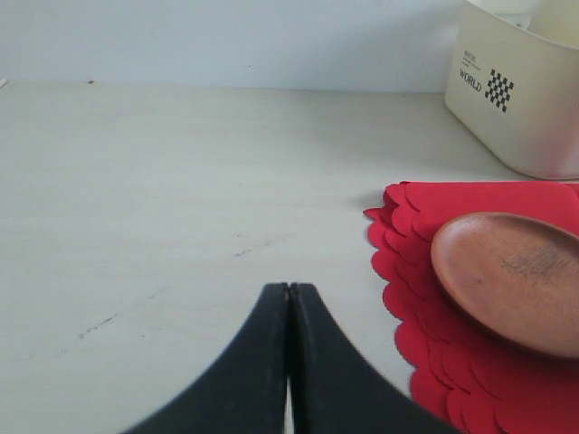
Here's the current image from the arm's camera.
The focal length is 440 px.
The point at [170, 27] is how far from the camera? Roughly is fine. 63 centimetres.
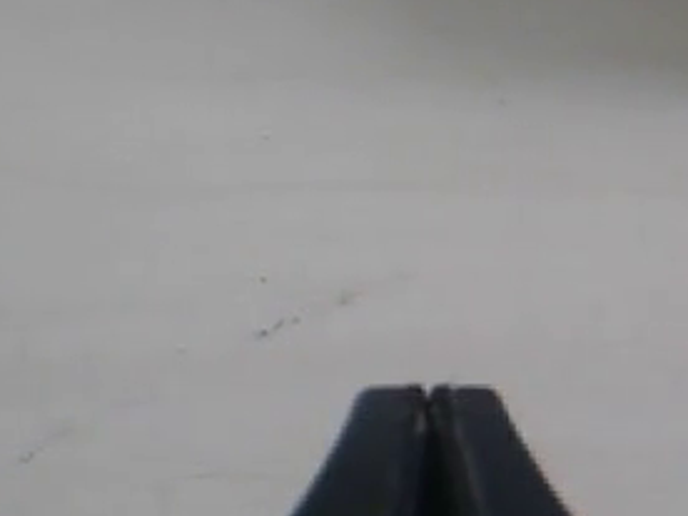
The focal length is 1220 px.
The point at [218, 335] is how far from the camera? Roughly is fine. 37 centimetres.
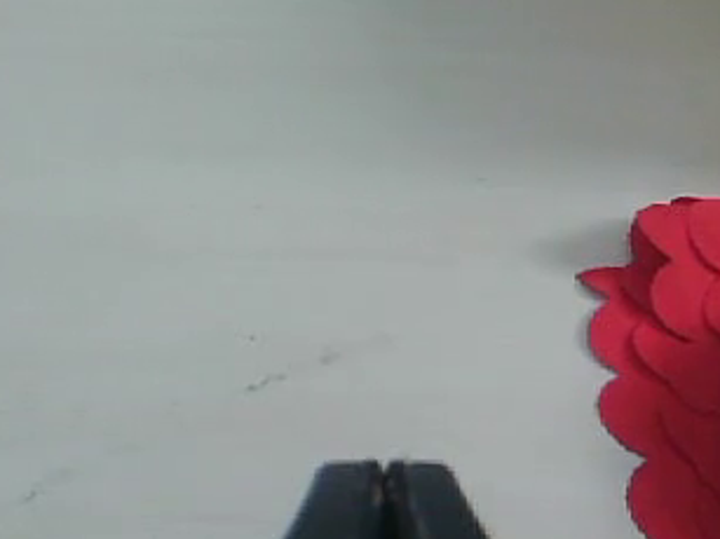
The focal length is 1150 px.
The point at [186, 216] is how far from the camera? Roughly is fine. 45 centimetres.
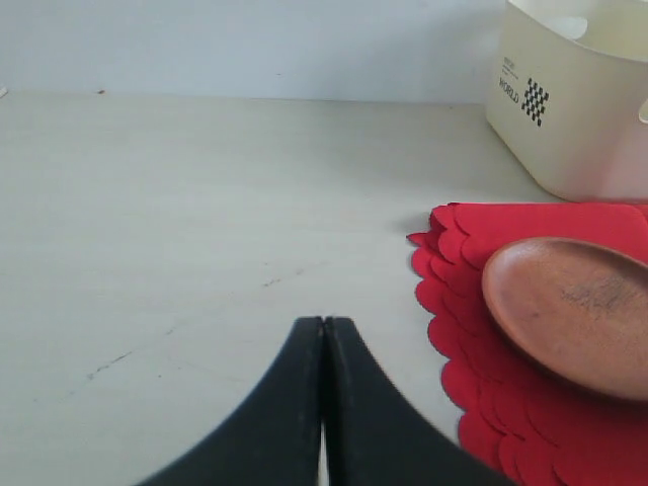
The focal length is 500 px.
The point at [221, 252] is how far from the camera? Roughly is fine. 41 centimetres.
